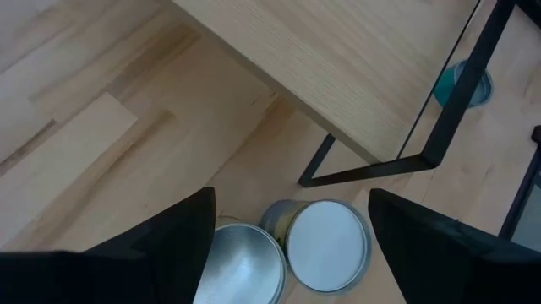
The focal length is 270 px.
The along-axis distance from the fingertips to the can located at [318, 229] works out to 7.3cm.
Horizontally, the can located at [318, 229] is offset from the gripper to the right.
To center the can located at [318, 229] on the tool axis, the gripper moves 2.3cm to the right and 6.5cm down.
